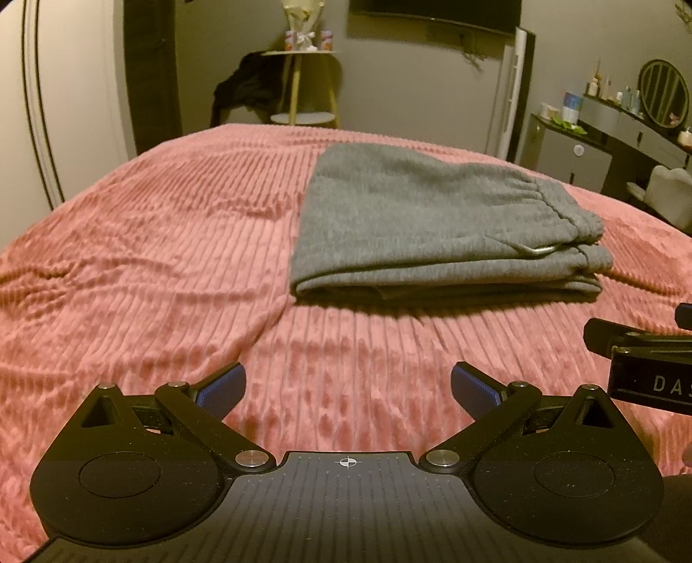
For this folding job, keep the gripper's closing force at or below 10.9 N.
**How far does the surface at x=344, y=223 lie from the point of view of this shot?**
31.1 cm

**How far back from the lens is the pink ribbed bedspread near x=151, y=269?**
30.7 cm

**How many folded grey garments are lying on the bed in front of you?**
One

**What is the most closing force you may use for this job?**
The closing force must not go above 10.9 N.

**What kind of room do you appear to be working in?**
It looks like a bedroom.

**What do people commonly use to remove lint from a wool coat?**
A lint roller

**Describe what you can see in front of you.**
A folded grey garment with a drawstring lies on a pink ribbed cover, with my gripper's two dark jaws in the foreground. Behind it are a small side table with a bouquet on it, a dark screen on the wall, and a vanity with a round mirror and various bottles.

